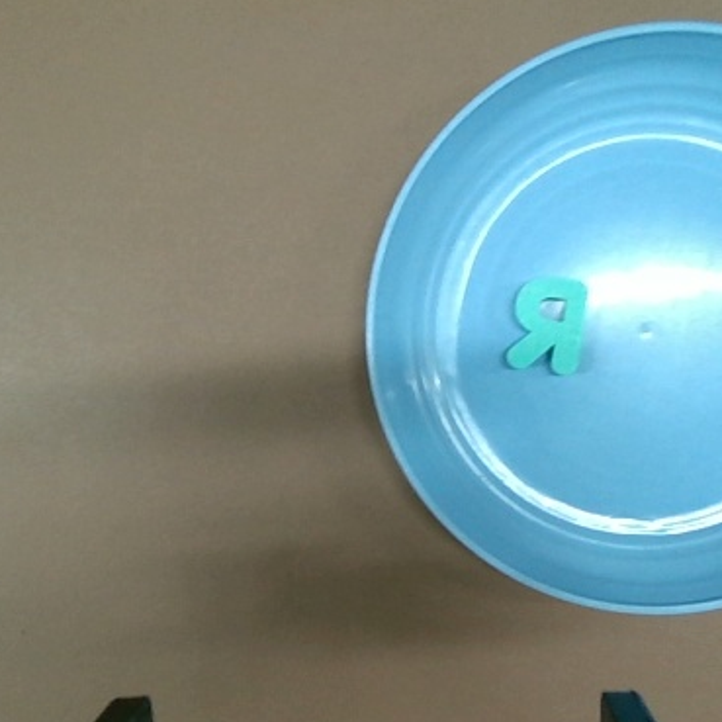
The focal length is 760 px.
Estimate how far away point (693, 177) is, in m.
0.263
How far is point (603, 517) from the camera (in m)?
0.280
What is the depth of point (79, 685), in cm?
32.2
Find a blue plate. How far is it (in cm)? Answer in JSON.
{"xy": [679, 464], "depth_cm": 27.6}
